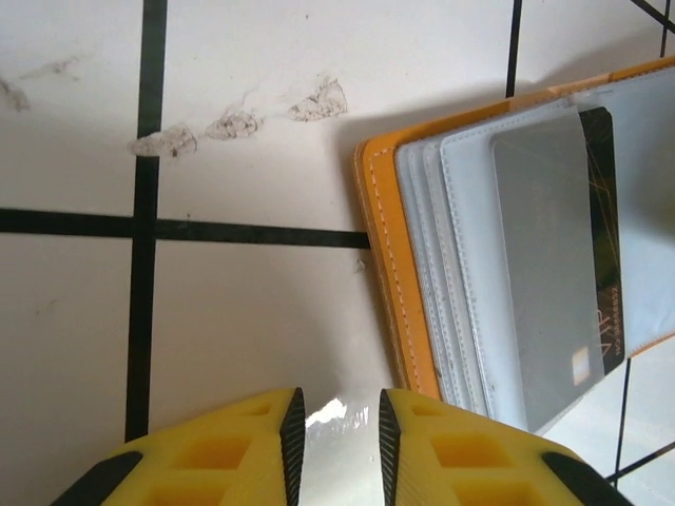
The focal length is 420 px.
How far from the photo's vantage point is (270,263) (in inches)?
3.49

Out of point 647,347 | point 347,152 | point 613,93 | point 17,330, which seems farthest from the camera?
point 647,347

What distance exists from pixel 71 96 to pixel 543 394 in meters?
0.14

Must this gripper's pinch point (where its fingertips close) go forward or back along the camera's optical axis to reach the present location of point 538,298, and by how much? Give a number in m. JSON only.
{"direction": "forward", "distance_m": 0.022}

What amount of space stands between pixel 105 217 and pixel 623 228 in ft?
0.49

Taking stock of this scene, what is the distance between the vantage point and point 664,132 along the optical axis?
14.4 centimetres

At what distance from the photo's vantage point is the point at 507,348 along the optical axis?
4.39 inches

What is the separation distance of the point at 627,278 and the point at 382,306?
0.09 metres

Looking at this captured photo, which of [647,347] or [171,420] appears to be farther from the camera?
[647,347]

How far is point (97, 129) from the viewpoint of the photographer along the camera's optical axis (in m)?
0.07

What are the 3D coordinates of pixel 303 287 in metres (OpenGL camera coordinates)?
(-0.007, -0.007, -0.093)

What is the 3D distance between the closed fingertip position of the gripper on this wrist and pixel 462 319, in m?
0.04

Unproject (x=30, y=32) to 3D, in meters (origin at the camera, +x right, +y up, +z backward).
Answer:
(-0.047, 0.034, -0.064)

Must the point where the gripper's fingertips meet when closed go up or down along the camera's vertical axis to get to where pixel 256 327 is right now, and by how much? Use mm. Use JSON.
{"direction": "up", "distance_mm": 19}

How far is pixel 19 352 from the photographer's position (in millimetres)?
66

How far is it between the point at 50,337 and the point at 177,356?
21mm

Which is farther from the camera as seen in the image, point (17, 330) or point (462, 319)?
point (462, 319)

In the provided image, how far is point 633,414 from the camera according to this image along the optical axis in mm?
191

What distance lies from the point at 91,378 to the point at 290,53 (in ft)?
0.24

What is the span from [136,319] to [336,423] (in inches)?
2.11

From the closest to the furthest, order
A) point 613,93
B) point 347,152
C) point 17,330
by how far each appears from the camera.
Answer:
point 17,330
point 347,152
point 613,93

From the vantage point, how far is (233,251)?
84 millimetres

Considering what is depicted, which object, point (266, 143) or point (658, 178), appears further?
point (658, 178)

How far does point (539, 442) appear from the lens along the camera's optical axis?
0.07 m

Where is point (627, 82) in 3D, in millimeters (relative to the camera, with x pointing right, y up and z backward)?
(93, 55, -132)

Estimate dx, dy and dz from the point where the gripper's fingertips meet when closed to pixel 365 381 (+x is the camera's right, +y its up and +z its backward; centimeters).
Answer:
(0.6, 0.3, -1.1)

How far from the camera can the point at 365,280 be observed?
102mm
